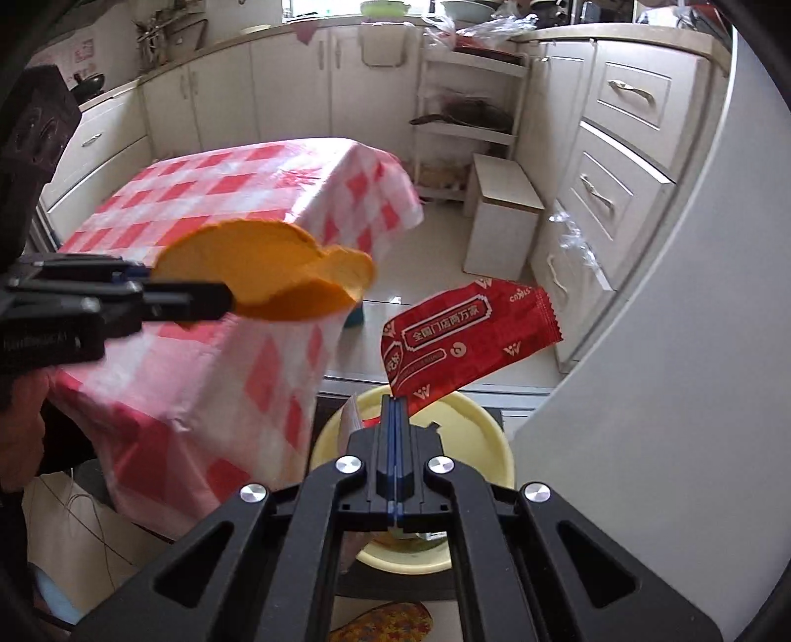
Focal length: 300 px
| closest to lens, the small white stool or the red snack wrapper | The red snack wrapper |
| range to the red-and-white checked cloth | 138 mm |
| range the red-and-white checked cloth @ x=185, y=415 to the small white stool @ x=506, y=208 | 815 mm |
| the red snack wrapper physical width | 41 mm |
